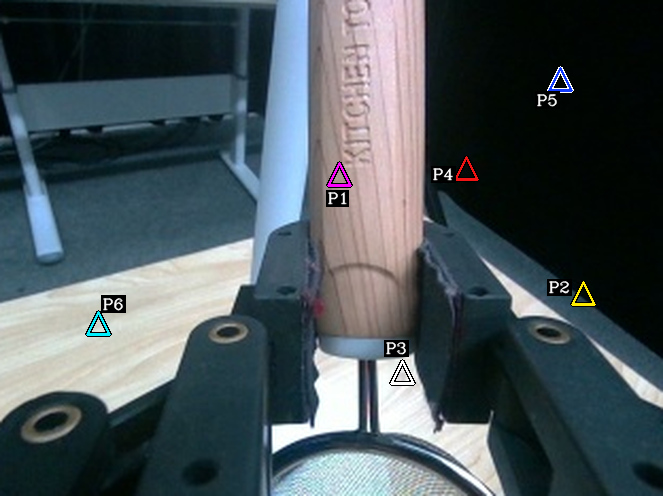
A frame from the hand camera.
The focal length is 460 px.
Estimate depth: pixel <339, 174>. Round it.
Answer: Approx. 9 cm
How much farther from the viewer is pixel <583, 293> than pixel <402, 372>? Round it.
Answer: Approx. 104 cm
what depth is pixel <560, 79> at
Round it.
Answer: Approx. 129 cm
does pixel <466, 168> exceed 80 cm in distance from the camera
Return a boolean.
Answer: True
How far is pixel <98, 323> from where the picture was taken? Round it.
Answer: Approx. 42 cm
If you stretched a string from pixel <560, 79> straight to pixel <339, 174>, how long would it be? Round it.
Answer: Approx. 143 cm
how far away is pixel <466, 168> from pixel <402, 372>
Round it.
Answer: Approx. 136 cm
